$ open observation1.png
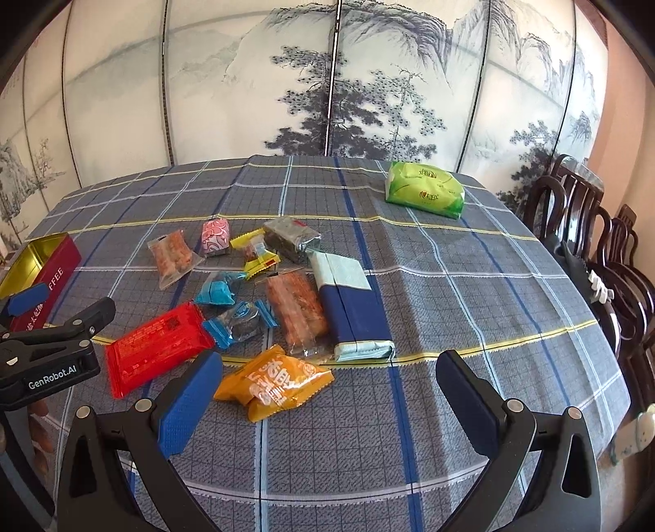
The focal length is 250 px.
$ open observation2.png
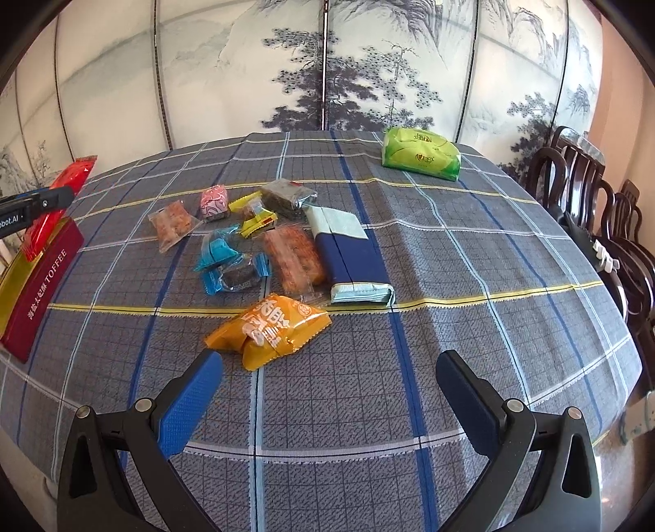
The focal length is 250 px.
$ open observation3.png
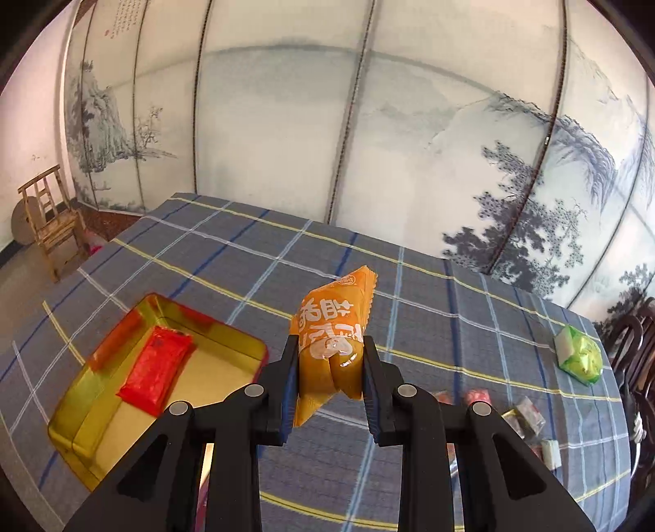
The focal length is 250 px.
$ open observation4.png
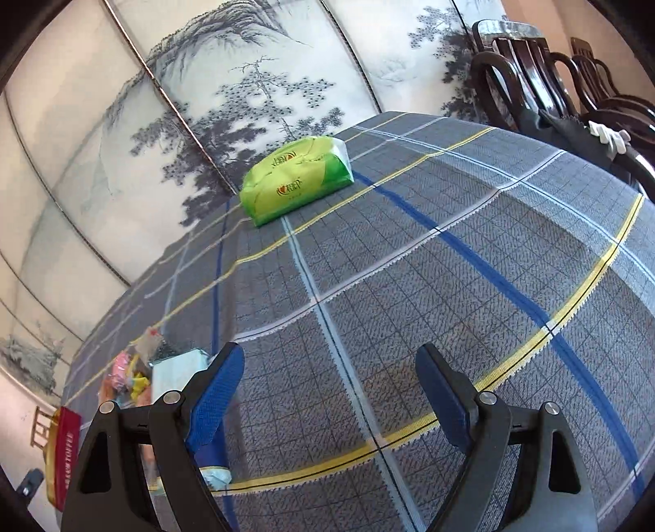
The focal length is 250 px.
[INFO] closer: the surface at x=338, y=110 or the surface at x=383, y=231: the surface at x=383, y=231
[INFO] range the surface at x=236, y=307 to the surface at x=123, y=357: 197mm
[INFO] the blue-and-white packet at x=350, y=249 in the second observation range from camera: 214mm
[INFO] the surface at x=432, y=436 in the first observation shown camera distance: 153mm
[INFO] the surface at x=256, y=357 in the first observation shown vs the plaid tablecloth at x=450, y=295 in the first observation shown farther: the plaid tablecloth at x=450, y=295 in the first observation shown
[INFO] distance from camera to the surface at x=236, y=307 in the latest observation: 220mm
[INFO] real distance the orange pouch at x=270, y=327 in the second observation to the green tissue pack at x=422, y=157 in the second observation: 363mm
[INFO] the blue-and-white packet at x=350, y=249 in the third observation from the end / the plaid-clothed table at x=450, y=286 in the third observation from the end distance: 101mm
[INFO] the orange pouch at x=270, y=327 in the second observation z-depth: 148mm
